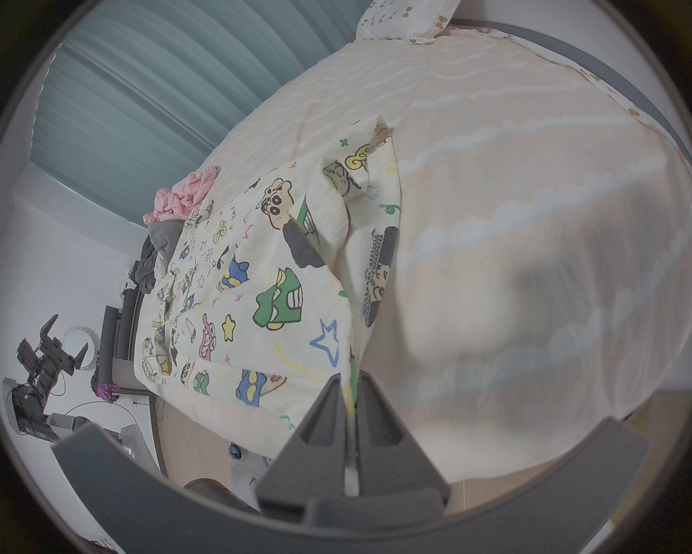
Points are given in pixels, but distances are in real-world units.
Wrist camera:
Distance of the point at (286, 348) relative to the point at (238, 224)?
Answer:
8.4 inches
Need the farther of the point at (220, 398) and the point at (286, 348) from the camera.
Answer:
the point at (220, 398)
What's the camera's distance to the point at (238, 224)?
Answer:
9.4 inches
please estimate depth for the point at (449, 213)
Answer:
4.2 inches
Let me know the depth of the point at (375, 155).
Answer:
5.9 inches
